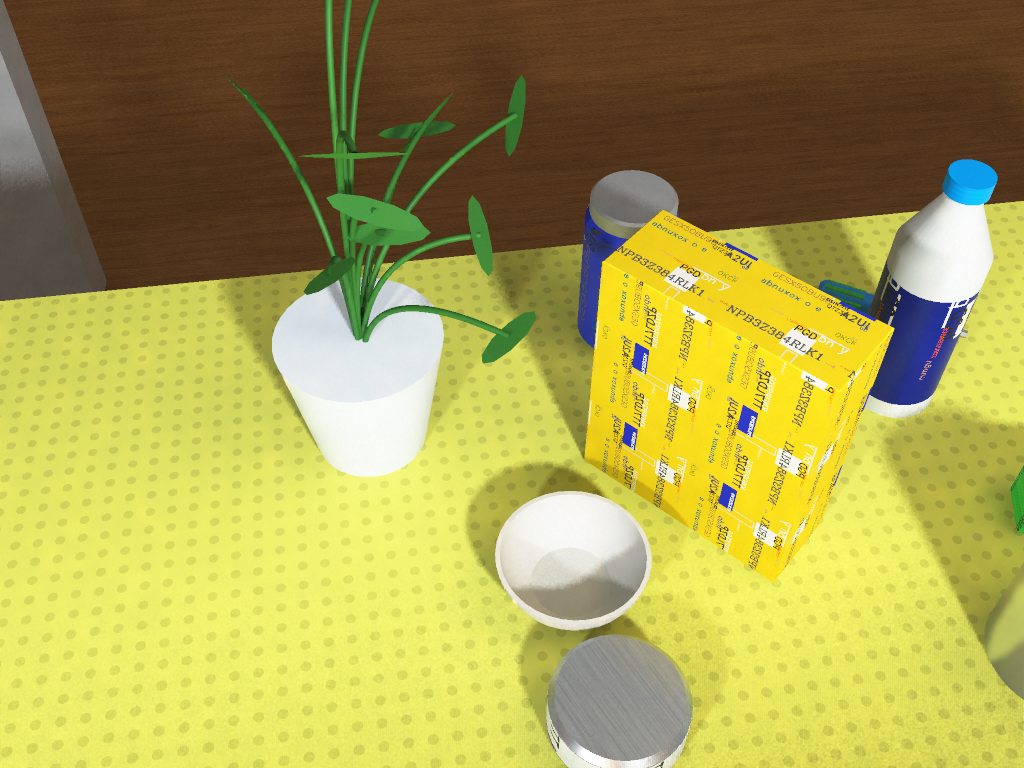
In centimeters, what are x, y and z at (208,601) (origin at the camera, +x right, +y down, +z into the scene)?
(-19.8, 14.2, 73.1)

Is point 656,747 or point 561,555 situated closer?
point 656,747

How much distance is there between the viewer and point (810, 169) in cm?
238.8

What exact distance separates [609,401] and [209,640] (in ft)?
0.986

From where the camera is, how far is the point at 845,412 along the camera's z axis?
637 mm

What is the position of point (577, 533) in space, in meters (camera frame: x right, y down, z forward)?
(0.044, 0.101, 0.755)

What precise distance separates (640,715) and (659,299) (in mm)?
240

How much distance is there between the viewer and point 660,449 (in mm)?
737

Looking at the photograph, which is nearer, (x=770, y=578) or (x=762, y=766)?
(x=762, y=766)

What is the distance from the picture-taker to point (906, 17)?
2.786 m

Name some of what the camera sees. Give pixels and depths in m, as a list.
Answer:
- bottle (931, 289): 0.739 m
- bowl (573, 560): 0.749 m

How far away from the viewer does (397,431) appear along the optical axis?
756 millimetres

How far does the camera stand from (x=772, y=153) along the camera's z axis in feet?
7.951

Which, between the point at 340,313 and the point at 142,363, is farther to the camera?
the point at 142,363

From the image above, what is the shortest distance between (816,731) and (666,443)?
0.197 meters

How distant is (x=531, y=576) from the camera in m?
0.740

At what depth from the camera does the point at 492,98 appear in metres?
2.550

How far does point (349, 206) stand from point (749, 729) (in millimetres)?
390
